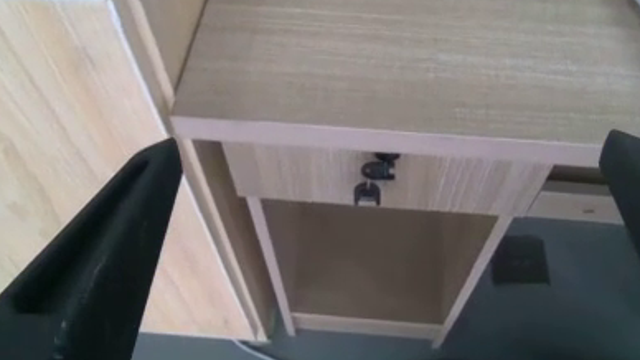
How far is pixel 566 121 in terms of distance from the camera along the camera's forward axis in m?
0.421

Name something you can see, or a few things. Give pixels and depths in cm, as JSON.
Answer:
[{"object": "small drawer lock", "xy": [378, 170], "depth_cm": 45.2}]

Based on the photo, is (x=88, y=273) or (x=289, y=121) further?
(x=289, y=121)

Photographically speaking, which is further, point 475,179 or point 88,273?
point 475,179

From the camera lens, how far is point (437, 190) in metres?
0.506

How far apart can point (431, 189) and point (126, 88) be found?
272 mm

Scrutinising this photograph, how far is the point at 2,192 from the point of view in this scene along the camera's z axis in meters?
0.564

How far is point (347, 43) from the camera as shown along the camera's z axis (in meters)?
0.466

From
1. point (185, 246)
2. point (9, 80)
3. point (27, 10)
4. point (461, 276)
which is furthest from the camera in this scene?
point (461, 276)

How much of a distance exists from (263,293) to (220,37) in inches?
19.79

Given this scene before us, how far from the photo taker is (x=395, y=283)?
963 mm

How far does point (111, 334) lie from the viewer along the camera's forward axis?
9.4 centimetres

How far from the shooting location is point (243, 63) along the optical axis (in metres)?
0.455

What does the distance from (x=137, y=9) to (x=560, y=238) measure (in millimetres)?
1013

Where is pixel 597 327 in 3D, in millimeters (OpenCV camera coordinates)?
(529, 282, 1039)

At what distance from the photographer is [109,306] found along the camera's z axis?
0.307 ft

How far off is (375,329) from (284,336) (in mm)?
177

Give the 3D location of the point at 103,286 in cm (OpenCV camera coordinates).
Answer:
(-3.5, 1.7, 9.1)
